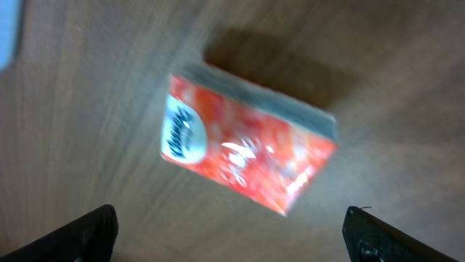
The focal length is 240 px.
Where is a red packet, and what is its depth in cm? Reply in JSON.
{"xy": [245, 135], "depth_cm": 10.0}
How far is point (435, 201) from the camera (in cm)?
12.4
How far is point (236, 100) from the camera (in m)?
0.10
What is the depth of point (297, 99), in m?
0.12
